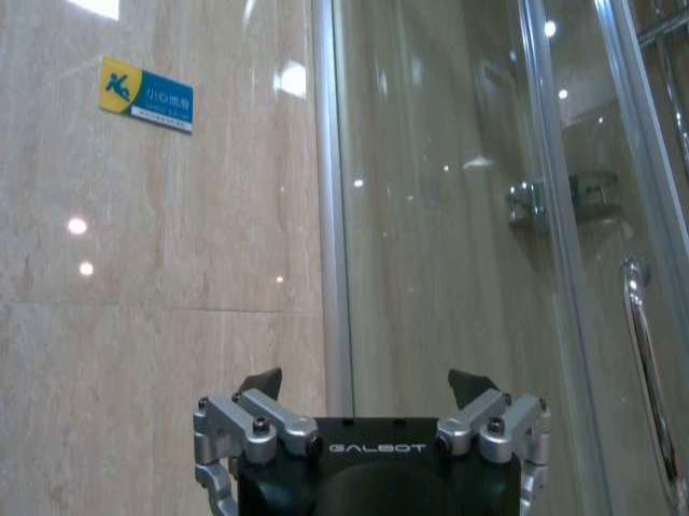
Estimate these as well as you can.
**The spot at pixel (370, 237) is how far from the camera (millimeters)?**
About 607 mm from the camera.

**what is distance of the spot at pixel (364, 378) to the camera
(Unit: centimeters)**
Roughly 58.0 cm from the viewpoint.

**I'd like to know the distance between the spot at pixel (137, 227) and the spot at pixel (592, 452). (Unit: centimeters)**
That's roughly 56.3 cm.

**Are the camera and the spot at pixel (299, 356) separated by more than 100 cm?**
No.

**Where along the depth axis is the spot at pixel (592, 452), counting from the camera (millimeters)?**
That's 307 mm.

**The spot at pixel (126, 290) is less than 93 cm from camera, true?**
Yes.

